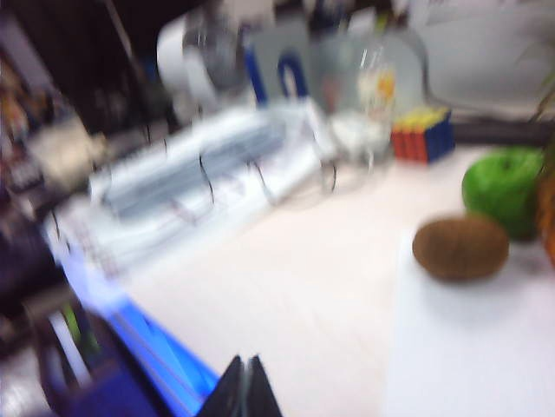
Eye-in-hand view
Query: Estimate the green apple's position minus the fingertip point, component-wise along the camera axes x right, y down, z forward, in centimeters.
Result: 18.8, -5.7, 23.2
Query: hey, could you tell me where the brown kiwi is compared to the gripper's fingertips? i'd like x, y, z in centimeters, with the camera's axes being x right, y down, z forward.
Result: 14.2, -0.6, 20.9
